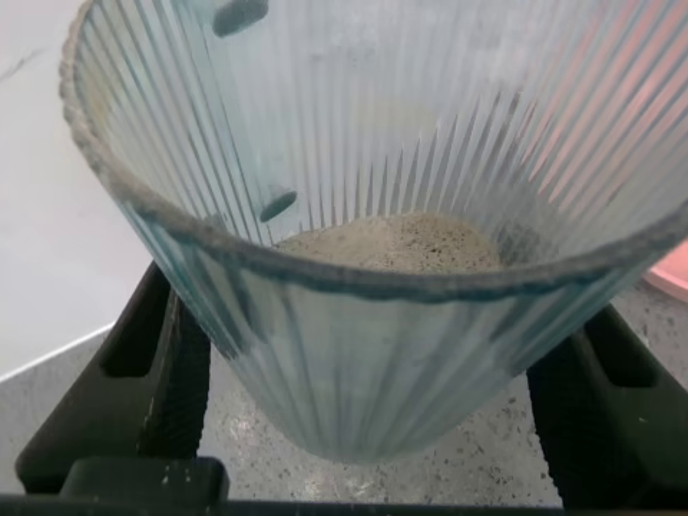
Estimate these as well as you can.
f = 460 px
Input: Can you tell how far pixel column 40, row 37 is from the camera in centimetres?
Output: 22.3cm
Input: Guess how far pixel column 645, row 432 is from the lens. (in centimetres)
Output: 7.1cm
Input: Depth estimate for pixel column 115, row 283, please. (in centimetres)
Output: 39.4cm
